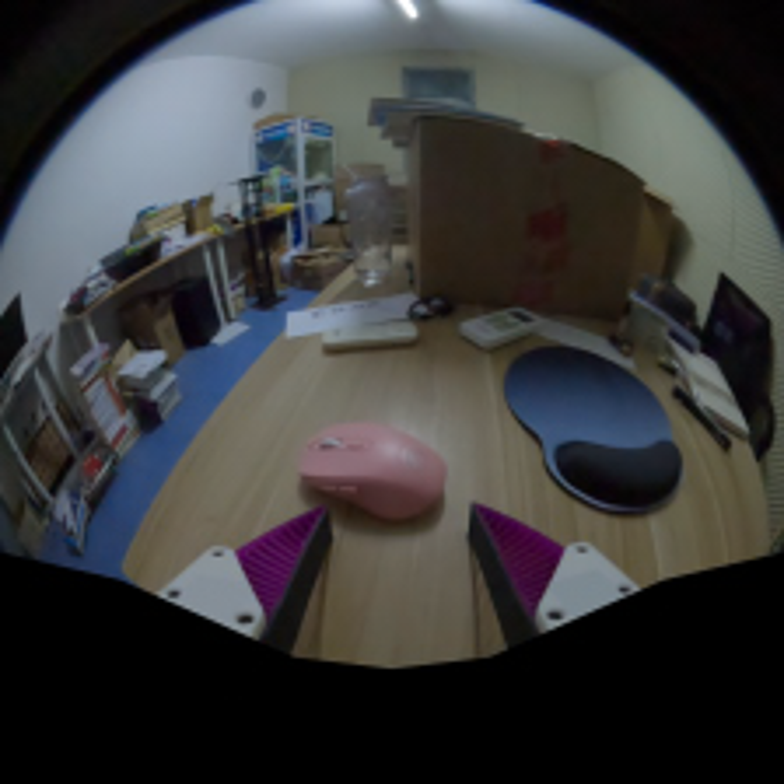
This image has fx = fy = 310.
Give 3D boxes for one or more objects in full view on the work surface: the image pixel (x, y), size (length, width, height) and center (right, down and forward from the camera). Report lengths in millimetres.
1. pink computer mouse: [383, 470], [100, 58, 35], [-14, 56, 213] mm

